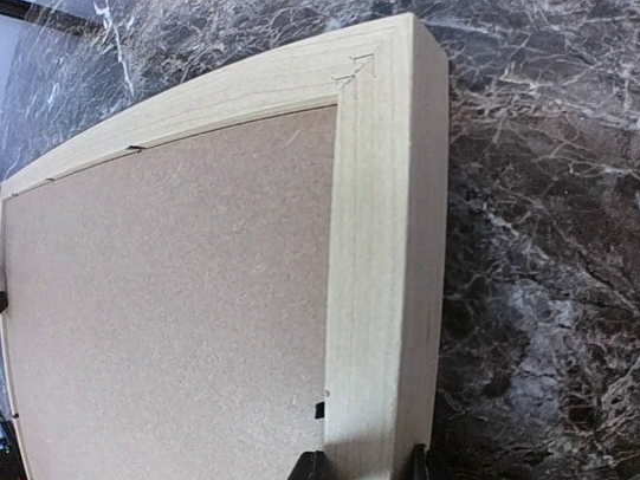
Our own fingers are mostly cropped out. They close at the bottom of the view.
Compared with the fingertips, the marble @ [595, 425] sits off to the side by 5 centimetres to the right.
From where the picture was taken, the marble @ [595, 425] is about 8 centimetres away.
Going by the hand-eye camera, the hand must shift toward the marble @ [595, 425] up.
